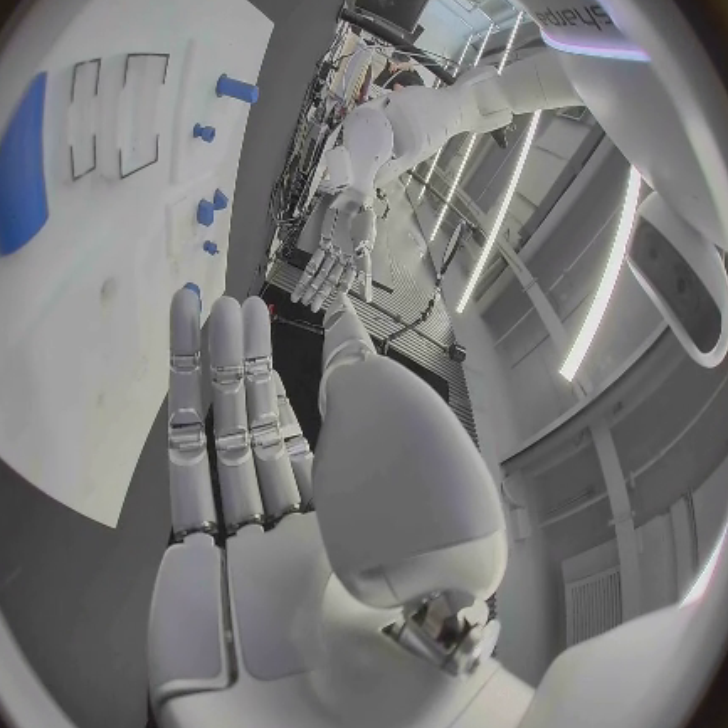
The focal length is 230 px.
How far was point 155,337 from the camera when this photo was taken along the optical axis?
19.7 cm

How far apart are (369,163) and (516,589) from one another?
2.140 meters

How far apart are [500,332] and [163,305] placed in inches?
129.46

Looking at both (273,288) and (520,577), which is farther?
(520,577)

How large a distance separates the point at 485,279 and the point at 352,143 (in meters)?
3.392

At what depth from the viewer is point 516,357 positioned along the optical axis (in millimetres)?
2457

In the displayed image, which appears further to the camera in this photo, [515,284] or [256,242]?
[515,284]

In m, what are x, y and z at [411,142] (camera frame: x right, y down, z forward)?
(0.090, -0.316, 0.331)

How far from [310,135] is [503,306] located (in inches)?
120.07

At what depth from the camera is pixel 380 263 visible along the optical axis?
2.691ft

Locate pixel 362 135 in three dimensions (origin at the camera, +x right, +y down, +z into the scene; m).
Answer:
(0.003, -0.293, 0.296)

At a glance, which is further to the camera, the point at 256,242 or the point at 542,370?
the point at 542,370

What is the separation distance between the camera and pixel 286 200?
2.196ft

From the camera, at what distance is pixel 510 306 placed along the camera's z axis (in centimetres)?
268.7

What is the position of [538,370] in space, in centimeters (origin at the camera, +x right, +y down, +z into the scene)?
(198.3, 4.3, 216.0)

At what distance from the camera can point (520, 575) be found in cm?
122.9

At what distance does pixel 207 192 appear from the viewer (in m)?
0.204

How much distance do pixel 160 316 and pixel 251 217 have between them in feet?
1.133

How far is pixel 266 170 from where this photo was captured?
41.9cm

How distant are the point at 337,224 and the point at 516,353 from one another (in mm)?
2844

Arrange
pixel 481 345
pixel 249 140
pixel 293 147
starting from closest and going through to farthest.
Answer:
1. pixel 249 140
2. pixel 293 147
3. pixel 481 345

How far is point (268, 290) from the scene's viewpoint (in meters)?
1.017

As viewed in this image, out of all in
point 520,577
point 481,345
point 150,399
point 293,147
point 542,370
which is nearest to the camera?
point 150,399
